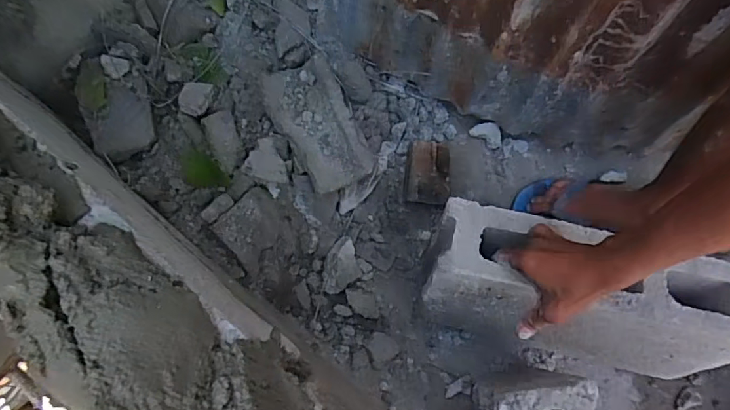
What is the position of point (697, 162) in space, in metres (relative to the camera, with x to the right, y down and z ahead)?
(0.399, -0.051, 0.581)

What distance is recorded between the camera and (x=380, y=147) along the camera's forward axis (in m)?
0.79

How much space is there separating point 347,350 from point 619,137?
535 millimetres

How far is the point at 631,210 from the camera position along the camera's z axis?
0.71m

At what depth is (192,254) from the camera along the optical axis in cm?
69.7

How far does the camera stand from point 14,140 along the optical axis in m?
0.33

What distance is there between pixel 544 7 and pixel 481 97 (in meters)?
0.18

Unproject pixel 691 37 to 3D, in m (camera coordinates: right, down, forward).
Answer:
(0.395, -0.203, 0.586)

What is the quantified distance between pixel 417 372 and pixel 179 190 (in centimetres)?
43.7

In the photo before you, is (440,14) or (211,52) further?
(211,52)

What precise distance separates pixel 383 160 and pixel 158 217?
1.147 ft

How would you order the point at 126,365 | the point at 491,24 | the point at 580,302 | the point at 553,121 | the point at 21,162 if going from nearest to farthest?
the point at 126,365 → the point at 21,162 → the point at 580,302 → the point at 491,24 → the point at 553,121

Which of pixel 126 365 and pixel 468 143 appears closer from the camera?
pixel 126 365

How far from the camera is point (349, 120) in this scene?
71.5cm

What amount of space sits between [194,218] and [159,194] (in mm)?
59

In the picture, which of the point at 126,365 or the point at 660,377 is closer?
the point at 126,365

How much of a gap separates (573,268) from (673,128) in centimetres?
42.4

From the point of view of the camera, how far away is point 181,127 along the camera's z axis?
72.1 cm

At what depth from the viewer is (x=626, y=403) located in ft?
2.34

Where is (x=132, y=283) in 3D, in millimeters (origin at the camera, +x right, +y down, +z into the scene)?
(-128, 44, 267)

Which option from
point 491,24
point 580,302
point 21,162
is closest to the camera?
point 21,162

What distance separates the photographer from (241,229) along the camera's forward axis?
0.70 meters

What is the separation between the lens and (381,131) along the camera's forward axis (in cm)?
78.9
